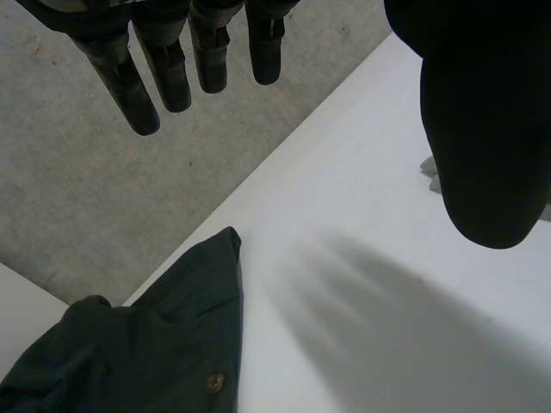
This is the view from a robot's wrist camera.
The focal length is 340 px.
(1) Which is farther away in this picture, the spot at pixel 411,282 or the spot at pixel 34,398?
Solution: spot at pixel 34,398
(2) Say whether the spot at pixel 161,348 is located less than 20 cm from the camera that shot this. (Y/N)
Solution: N
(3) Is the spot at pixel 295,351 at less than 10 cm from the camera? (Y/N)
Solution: N
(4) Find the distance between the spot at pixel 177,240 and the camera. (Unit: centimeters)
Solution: 69.3
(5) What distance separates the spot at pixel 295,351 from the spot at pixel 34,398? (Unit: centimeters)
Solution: 28.4
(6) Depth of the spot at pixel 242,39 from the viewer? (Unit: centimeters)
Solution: 64.3
